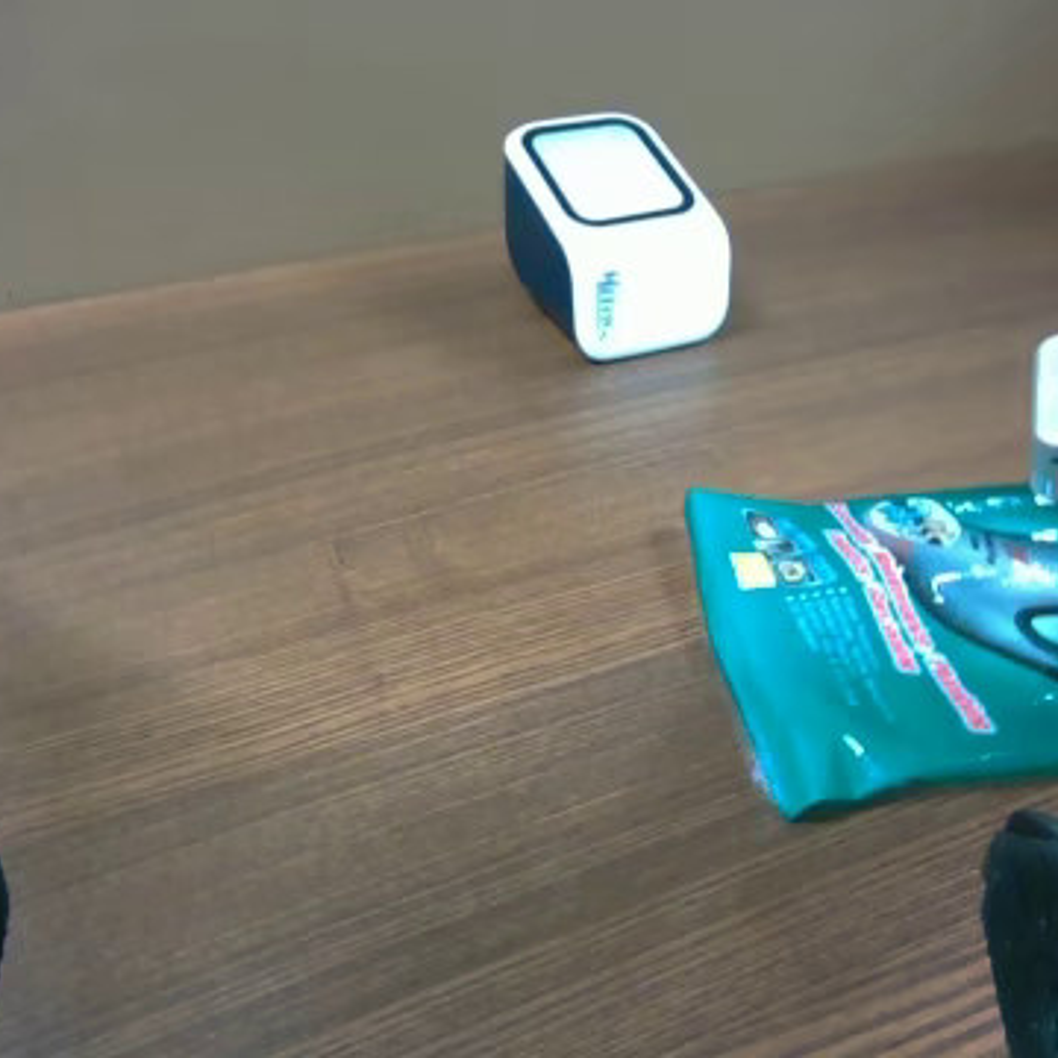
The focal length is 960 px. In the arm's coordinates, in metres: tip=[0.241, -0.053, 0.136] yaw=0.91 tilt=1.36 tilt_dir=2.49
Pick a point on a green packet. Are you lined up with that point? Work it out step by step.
Green packet: at (962, 642)
Spot straight below the gripper: below the image
Gap right in the image ≈ 0.143 m
Gap up in the image ≈ 0.163 m
Image right, in the arm's axes = (cos(yaw), sin(yaw)) = (cos(0.91), sin(0.91)) = (0.614, 0.790)
Image up, in the arm's axes = (-sin(yaw), cos(yaw)) = (-0.790, 0.614)
Move = gap right · image right + gap up · image up = 0.143 · (0.614, 0.790) + 0.163 · (-0.790, 0.614) = (-0.041, 0.213) m
New position = tip + move = (0.241, -0.053) + (-0.041, 0.213) = (0.200, 0.160) m
Length of the move = √((-0.041)² + 0.213²) = 0.217 m
Lined up (within 0.02 m)? 0.217 ≥ 0.02, so no
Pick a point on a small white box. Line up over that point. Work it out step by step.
Small white box: at (609, 218)
Spot straight below the gripper: below the image
Gap right in the image ≈ 0.049 m
Gap up in the image ≈ 0.408 m
Image right, in the arm's axes = (cos(yaw), sin(yaw)) = (cos(0.91), sin(0.91)) = (0.614, 0.790)
Image up, in the arm's axes = (-sin(yaw), cos(yaw)) = (-0.790, 0.614)
Move = gap right · image right + gap up · image up = 0.049 · (0.614, 0.790) + 0.408 · (-0.790, 0.614) = (-0.292, 0.289) m
New position = tip + move = (0.241, -0.053) + (-0.292, 0.289) = (-0.051, 0.236) m
Length of the move = √((-0.292)² + 0.289²) = 0.411 m
Already lined up (within 0.02 m)? 0.411 ≥ 0.02, so no
